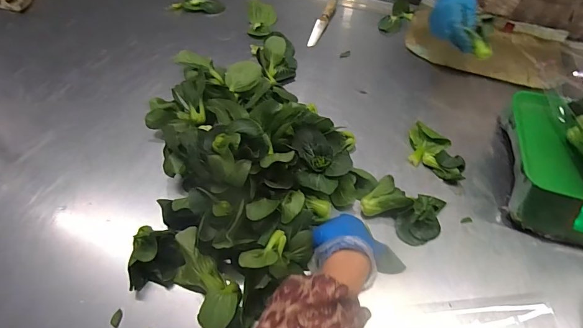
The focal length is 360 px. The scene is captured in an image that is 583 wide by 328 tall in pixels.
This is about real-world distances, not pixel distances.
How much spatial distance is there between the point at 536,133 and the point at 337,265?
419 mm

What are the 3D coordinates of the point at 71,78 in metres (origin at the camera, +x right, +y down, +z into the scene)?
(-0.464, -0.184, 0.789)

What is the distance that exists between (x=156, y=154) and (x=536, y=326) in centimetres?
66.9

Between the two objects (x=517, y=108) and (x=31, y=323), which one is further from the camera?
(x=517, y=108)

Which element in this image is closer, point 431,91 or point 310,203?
point 310,203

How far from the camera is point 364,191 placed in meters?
0.615

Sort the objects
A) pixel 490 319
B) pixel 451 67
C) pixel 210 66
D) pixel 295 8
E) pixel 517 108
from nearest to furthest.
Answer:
pixel 490 319 → pixel 517 108 → pixel 210 66 → pixel 451 67 → pixel 295 8

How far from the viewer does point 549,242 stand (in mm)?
570

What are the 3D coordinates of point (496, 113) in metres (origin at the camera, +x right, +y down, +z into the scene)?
(0.443, -0.108, 0.732)

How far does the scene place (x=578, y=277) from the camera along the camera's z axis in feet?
1.823

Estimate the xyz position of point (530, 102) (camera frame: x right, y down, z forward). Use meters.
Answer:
(0.421, -0.109, 0.590)

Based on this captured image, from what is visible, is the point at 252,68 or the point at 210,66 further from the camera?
the point at 210,66

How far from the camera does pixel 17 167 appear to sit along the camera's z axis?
67.8 cm

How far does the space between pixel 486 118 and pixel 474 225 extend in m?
0.270

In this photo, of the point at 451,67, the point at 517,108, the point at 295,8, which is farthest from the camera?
the point at 295,8

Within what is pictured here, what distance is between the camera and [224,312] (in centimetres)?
47.8

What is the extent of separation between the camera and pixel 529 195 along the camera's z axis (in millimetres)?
556

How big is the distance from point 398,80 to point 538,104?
292 millimetres

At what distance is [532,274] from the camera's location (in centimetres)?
55.0

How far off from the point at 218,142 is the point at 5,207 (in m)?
0.374

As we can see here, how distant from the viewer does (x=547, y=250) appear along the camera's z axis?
1.872 feet

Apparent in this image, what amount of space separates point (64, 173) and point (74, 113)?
0.465 feet

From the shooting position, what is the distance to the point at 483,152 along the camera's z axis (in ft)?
2.221
